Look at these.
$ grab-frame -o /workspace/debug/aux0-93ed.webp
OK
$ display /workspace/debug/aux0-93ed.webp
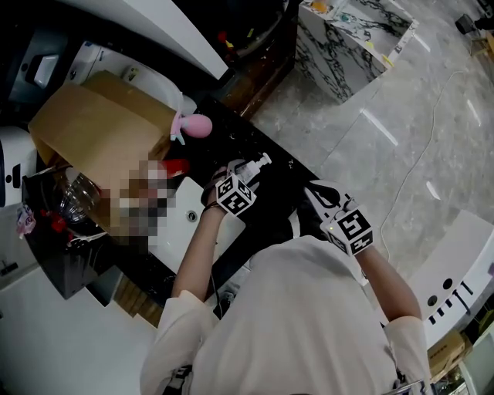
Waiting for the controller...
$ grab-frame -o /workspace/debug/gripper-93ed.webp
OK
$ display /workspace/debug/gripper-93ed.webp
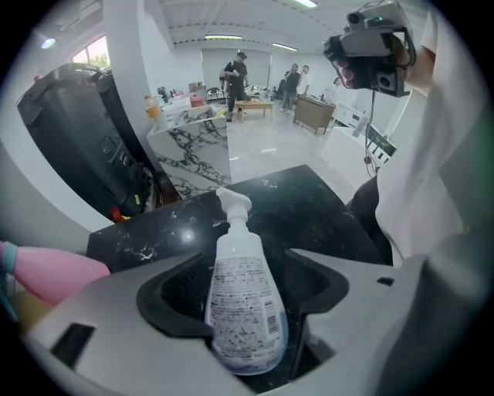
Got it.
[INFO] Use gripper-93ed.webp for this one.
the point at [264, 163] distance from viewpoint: 1.7 metres
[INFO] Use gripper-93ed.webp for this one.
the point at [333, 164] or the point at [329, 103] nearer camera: the point at [333, 164]
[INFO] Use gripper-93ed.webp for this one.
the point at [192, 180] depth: 0.8 metres
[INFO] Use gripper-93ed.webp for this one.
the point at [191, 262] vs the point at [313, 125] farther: the point at [313, 125]
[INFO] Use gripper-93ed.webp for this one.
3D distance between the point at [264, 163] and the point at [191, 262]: 1.8 metres
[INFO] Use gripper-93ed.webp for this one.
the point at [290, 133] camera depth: 2.5 metres
